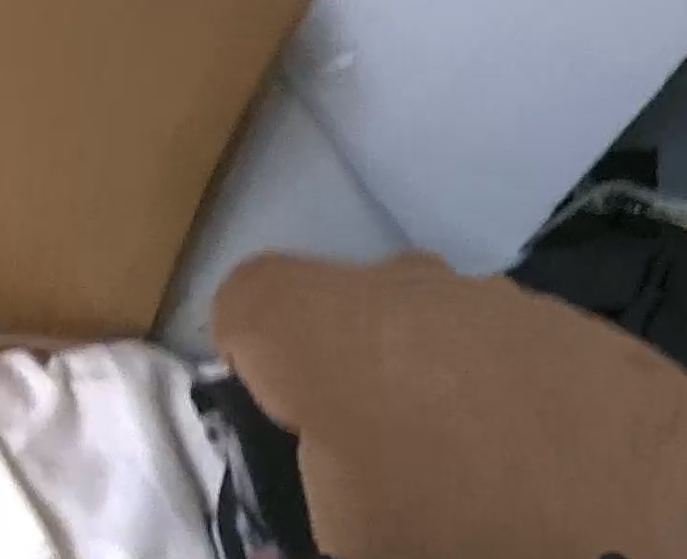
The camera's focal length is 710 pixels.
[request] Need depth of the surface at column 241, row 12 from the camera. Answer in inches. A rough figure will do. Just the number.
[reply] 8
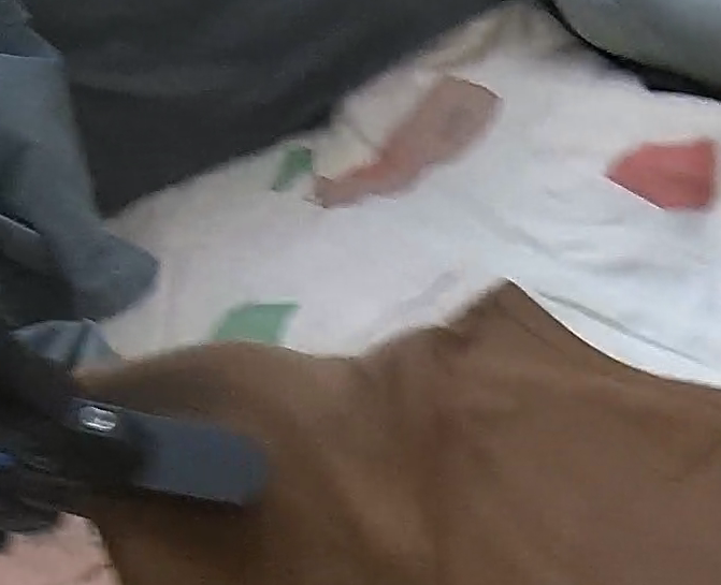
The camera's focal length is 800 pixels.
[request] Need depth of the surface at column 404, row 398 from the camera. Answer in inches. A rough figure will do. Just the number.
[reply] 15
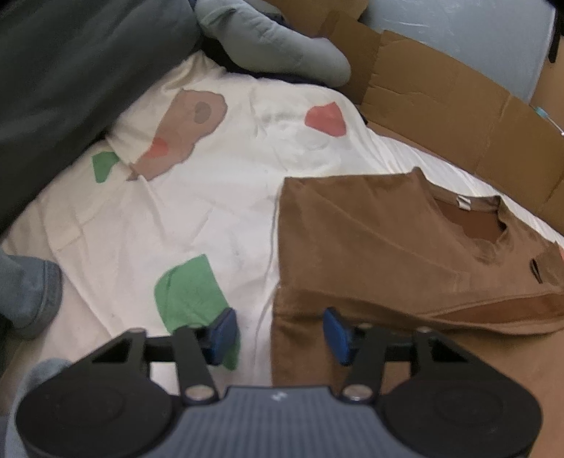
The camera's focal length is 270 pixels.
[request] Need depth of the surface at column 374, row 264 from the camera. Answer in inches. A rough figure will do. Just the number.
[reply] 8
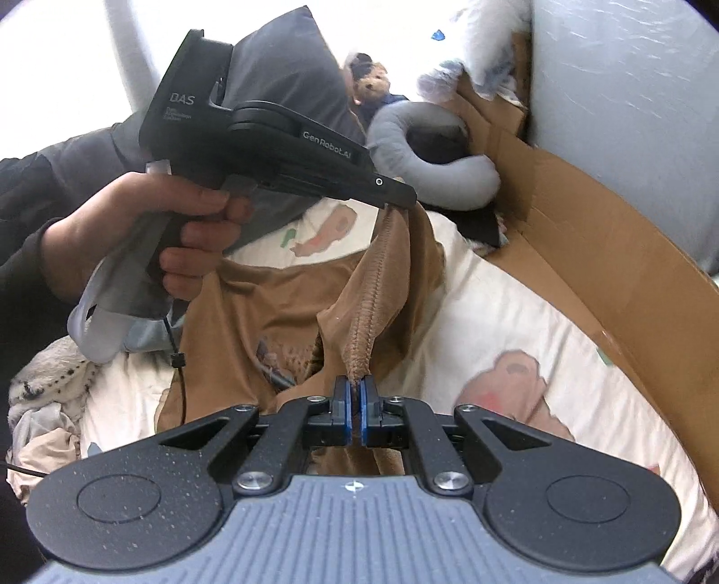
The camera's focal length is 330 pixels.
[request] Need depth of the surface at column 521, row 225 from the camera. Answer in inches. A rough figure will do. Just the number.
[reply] 27
